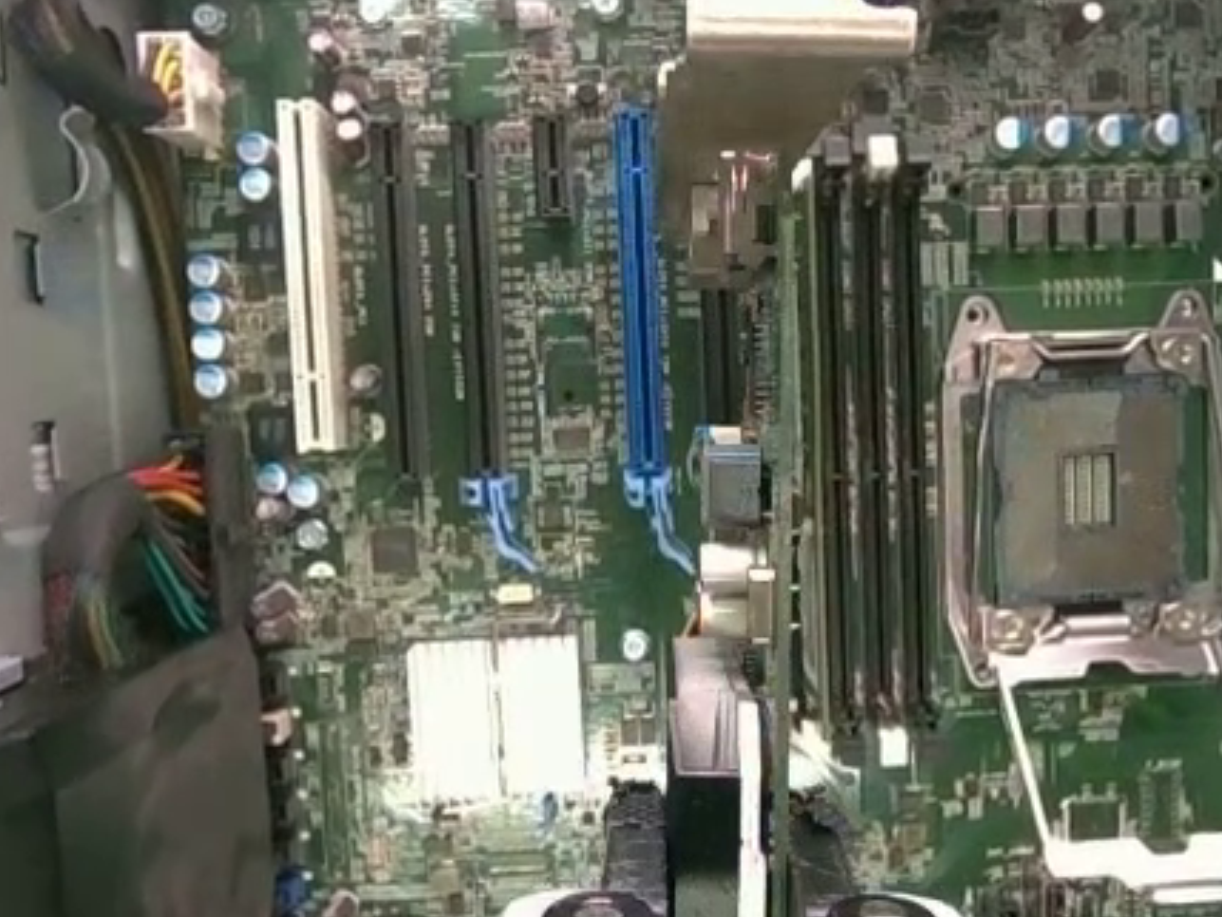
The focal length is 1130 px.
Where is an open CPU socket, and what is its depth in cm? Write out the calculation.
Location: (1083, 482)
Endpoints: (1062, 332), (1153, 894)
Size in the image = √((1153 - 1062)² + (894 - 332)²) = 569 px
True size ≈ 13.9 cm
Distance from the camera = focal length × true size / size in the image = 1130 × 13.9 / 569 = 27.6 cm
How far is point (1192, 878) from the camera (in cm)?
25.2
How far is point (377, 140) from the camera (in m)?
0.28
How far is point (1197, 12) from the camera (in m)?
0.29
